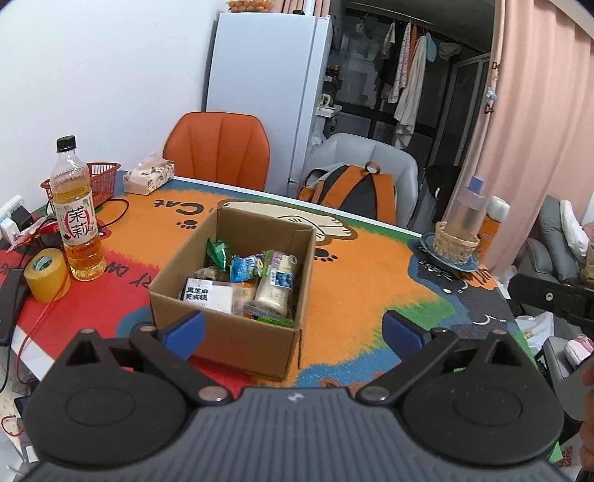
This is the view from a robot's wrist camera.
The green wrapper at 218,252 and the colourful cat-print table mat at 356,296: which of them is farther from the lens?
The colourful cat-print table mat
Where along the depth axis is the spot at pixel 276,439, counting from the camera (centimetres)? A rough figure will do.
Around 5 cm
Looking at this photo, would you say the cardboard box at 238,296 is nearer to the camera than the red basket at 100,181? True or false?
True
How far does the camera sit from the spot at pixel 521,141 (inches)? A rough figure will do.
Around 50 in
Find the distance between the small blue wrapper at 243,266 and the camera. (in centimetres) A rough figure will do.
Around 37 cm
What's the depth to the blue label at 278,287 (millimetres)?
Around 340 mm
